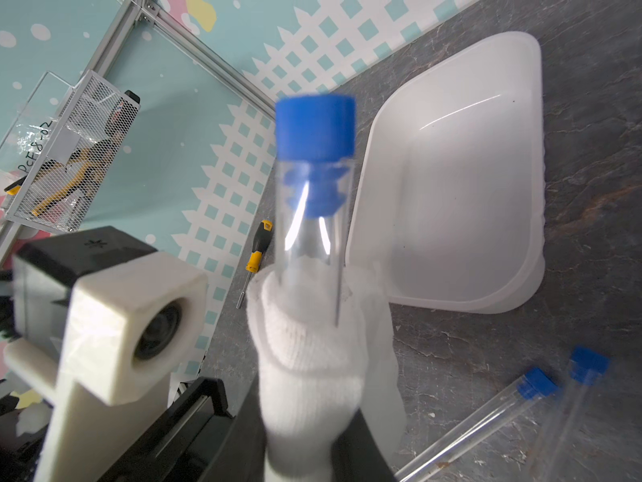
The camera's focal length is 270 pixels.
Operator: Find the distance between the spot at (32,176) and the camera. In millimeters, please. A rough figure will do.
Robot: 354 mm
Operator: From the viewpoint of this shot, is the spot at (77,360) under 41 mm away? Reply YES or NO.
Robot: NO
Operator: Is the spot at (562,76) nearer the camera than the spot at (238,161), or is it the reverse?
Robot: the spot at (562,76)
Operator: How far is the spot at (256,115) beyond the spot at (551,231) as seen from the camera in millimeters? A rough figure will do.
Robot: 526 mm
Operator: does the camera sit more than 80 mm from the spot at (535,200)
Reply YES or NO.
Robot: YES
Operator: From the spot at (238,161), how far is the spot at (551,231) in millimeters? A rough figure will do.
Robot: 679 mm
